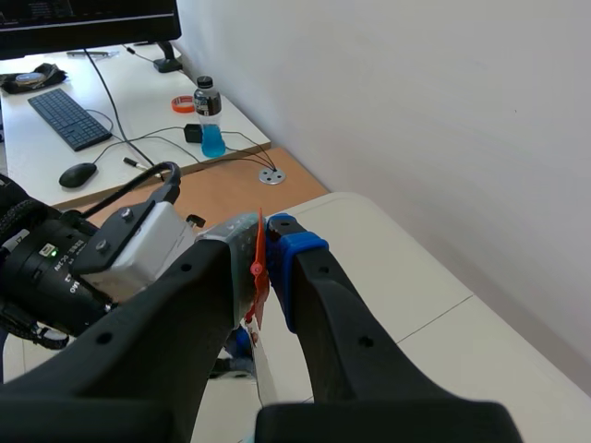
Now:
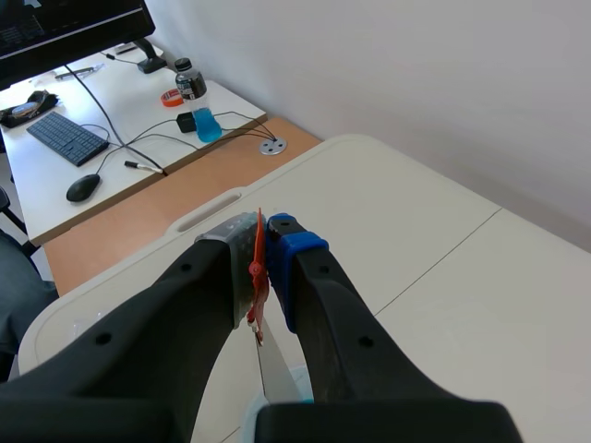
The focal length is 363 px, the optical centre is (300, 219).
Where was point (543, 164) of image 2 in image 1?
[513, 258]
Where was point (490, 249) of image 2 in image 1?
[459, 330]
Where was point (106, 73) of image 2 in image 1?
[120, 62]
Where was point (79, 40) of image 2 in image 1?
[106, 29]
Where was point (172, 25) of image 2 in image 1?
[197, 34]
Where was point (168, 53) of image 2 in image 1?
[186, 57]
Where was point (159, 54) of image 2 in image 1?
[176, 56]
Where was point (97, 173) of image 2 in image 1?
[94, 163]
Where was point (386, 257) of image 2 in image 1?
hidden
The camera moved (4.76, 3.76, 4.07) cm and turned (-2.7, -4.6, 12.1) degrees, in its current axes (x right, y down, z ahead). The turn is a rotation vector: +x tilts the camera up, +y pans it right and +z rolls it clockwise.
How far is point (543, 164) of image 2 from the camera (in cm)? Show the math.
Same point in image 1: (513, 258)
Lens distortion: small
Without the rotation = (513, 258) rotated by (2.7, 4.6, -12.1) degrees = (556, 192)
Parallax in y = 192 − 164 = 28 px
Pixels from centre = 192 − 219 = -27 px
Depth = (focal length × move down − pixels from centre × move ahead) / parallax = (363 × 3.76 − (-27) × 4.07) / 28 = (1364.88 − (-109.89)) / 28 = 1474.77 / 28 = 52.7 cm
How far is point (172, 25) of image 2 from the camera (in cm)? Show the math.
Same point in image 1: (197, 34)
Lens distortion: small
Without the rotation = (197, 34) rotated by (2.7, 4.6, -12.1) degrees = (188, 40)
Parallax in x = 188 − 172 = 16 px
Pixels from centre = 188 − 300 = -112 px
Depth = (focal length × move right − pixels from centre × move ahead) / parallax = (363 × 4.76 − (-112) × 4.07) / 16 = (1727.88 − (-455.84)) / 16 = 2183.72 / 16 = 136.5 cm
